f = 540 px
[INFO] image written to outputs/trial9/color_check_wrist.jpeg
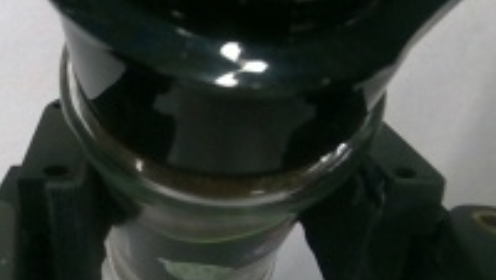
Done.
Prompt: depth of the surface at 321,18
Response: 39 mm, roughly.

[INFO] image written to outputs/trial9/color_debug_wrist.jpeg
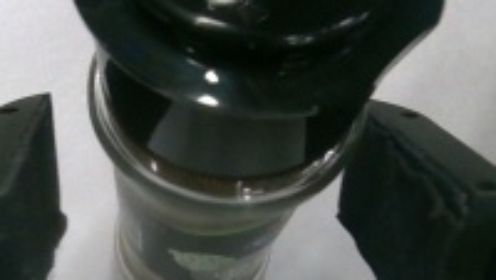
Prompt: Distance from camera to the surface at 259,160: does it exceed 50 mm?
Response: Yes

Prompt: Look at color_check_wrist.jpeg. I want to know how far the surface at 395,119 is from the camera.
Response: The camera is 166 mm from the surface at 395,119.

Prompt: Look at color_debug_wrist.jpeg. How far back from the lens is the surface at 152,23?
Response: Around 52 mm.

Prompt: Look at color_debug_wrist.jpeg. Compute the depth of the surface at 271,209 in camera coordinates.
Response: Maybe 71 mm.

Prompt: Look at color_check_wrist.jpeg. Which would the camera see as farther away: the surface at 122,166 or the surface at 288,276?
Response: The farther one is the surface at 288,276.

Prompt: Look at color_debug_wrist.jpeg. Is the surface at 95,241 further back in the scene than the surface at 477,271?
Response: Yes

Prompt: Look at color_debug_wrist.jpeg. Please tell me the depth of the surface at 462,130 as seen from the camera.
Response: Roughly 182 mm from the viewpoint.

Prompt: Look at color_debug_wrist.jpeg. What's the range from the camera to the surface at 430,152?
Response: 79 mm from the camera.

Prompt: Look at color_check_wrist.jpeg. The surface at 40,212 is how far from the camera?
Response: The camera is 57 mm from the surface at 40,212.

